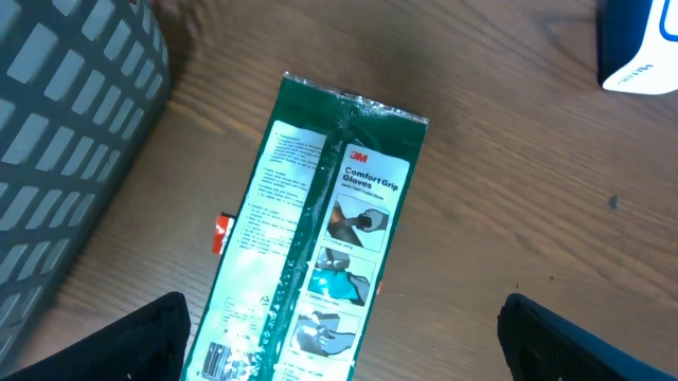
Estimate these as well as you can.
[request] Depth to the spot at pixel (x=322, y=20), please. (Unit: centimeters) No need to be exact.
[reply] Roughly 35 cm
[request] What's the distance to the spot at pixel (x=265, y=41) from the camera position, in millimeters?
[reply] Roughly 337 mm
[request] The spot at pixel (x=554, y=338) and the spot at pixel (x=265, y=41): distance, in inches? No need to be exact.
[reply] Roughly 13 in
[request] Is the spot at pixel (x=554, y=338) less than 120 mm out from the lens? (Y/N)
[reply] Y
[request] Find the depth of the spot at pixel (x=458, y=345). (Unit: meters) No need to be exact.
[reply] Roughly 0.32 m
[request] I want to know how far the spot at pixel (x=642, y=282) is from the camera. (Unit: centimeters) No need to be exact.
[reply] Roughly 35 cm
